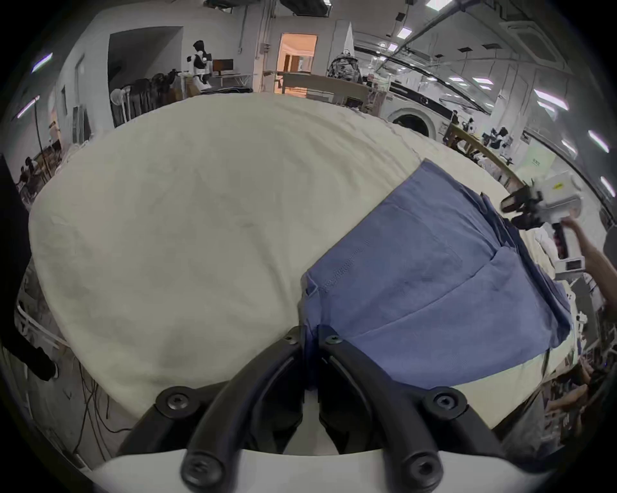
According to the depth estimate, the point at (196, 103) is 46.4 centimeters from the camera.
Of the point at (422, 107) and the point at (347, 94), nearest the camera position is the point at (422, 107).
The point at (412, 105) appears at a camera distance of 98.9 centimeters.
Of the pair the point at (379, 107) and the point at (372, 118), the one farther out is the point at (379, 107).
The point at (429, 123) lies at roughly 105.5 centimeters from the camera.
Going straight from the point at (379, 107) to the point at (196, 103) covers 131.5 centimeters.
